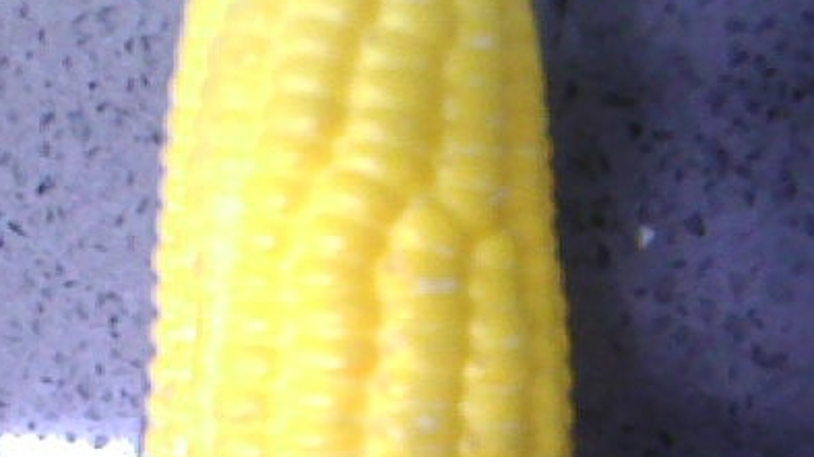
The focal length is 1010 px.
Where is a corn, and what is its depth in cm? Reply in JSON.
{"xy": [360, 422], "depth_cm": 9.4}
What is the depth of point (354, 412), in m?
0.094
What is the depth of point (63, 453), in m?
0.151
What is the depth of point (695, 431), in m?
0.135
